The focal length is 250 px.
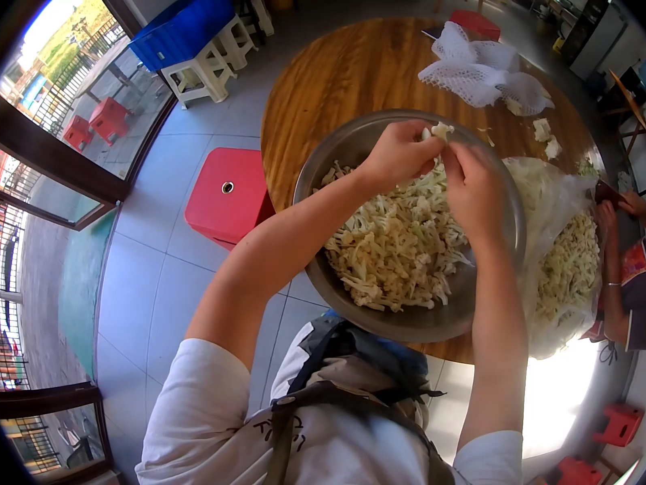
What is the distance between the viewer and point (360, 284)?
319 mm

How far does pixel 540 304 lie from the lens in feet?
1.02

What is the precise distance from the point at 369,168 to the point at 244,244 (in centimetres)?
16.2

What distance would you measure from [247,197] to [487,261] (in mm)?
654

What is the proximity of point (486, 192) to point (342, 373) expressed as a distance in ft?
1.24

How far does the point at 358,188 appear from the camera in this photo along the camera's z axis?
263mm

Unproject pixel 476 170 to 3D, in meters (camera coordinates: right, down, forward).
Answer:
(0.155, -0.075, 0.211)

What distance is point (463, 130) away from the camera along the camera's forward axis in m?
0.34

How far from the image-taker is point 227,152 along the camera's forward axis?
0.76 meters

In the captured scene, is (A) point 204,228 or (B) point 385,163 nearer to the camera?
(B) point 385,163

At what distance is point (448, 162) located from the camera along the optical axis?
9.91 inches

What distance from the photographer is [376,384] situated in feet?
1.28

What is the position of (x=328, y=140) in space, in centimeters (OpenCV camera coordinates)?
(0.7, -15.3, 34.9)

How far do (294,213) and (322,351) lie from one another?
317mm

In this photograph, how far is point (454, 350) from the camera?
357 mm

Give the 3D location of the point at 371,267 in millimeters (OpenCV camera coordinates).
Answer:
(68, 36, 345)

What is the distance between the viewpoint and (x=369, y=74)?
50.6cm

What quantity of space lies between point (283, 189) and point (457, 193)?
1.046 ft

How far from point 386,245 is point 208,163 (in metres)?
0.69

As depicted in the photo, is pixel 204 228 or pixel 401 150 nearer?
pixel 401 150
